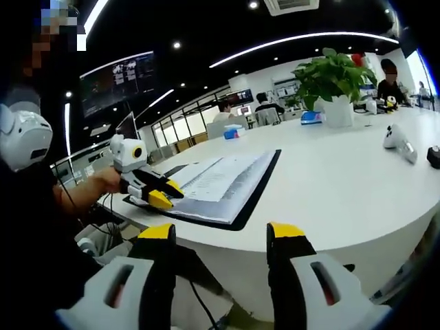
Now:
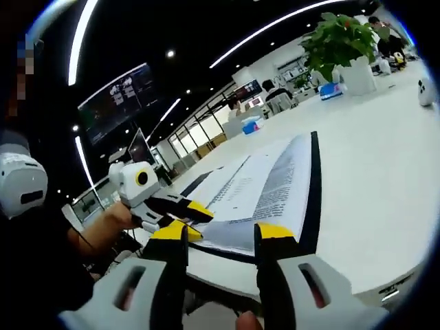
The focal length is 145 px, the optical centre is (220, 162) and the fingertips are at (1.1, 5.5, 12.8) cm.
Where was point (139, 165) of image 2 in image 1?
[136, 141]
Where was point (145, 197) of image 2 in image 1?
[134, 168]
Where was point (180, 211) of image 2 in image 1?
[160, 185]
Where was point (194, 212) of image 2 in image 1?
[170, 188]
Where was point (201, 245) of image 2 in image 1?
[170, 212]
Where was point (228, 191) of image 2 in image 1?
[199, 181]
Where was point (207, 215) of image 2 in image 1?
[180, 193]
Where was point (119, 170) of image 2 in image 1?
[120, 141]
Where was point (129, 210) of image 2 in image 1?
[119, 174]
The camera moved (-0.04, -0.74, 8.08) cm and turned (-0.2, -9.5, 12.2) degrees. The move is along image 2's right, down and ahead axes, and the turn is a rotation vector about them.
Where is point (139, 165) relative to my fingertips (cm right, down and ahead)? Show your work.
Match in image 1: (136, 141)
Lens distortion: too large to triangulate
Depth ≈ 22.5 cm
Right of the camera ≈ -14.3 cm
Down from the camera ≈ 0.4 cm
From the fingertips = (right, down, depth) − fingertips = (-14.3, 0.4, 22.5) − (1.1, 5.5, 12.8) = (-15.4, -5.1, 9.7) cm
Between the fingers? no
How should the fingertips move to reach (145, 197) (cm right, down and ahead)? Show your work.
Match in image 1: (134, 168)
Lens distortion: too large to triangulate
Depth ≈ 23.2 cm
Right of the camera ≈ -13.7 cm
Down from the camera ≈ 6.3 cm
From the fingertips = (right, down, depth) − fingertips = (-13.7, 6.3, 23.2) − (1.1, 5.5, 12.8) = (-14.8, 0.8, 10.4) cm
Between the fingers? no
